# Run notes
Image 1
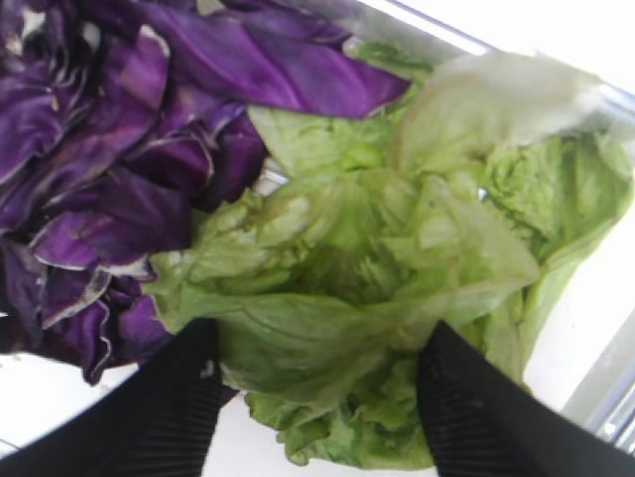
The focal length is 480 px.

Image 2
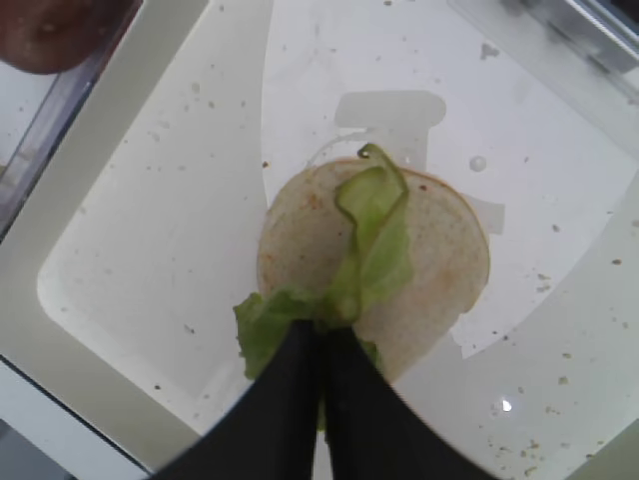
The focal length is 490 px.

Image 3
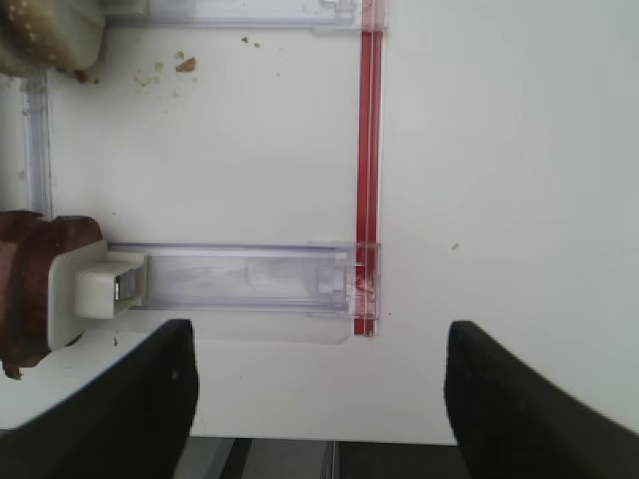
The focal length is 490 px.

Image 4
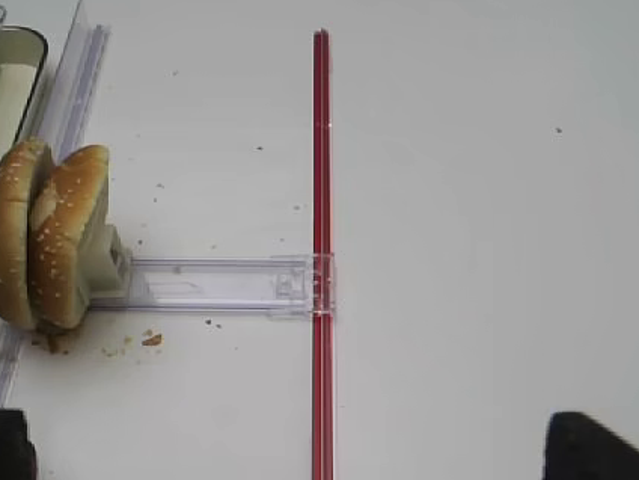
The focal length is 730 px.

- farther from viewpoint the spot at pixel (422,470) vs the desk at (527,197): desk at (527,197)
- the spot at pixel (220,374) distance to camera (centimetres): 37.3
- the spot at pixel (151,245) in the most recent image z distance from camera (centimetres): 42.5
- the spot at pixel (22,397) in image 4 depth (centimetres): 36.2
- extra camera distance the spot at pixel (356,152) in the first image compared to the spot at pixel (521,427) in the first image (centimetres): 5.2
